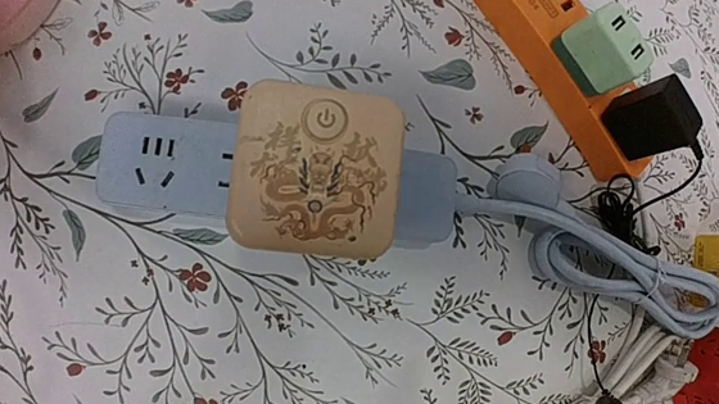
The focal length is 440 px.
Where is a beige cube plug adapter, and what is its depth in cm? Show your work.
Position in the image: (319, 151)
Edges: (307, 253), (325, 88)
Apparent size = sqrt((325 - 307)**2 + (253 - 88)**2) = 166 px
Real size ~ 5.4 cm
Distance = focal length * real size / apparent size = 440 * 5.4 / 166 = 14.3 cm
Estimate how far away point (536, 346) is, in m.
0.257
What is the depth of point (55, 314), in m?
0.182
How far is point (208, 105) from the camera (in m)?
0.210
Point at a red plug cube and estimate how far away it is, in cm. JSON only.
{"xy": [715, 400], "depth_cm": 24.2}
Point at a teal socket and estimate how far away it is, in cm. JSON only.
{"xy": [604, 51], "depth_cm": 20.0}
